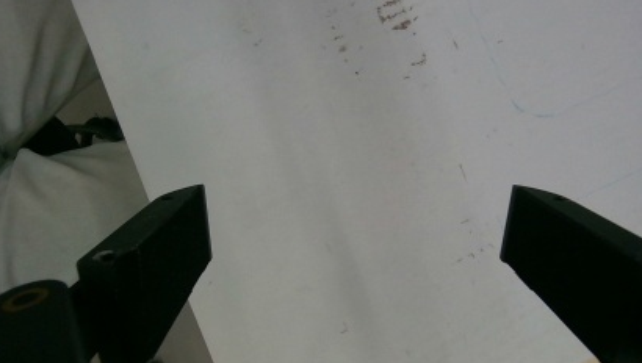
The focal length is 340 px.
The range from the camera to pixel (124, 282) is 6 centimetres.
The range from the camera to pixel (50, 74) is 42 centimetres.
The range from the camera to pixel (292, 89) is 27 centimetres.
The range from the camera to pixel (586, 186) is 28 centimetres.
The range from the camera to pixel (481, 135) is 28 centimetres.
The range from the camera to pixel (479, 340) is 27 centimetres.
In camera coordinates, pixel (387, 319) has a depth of 27 centimetres.
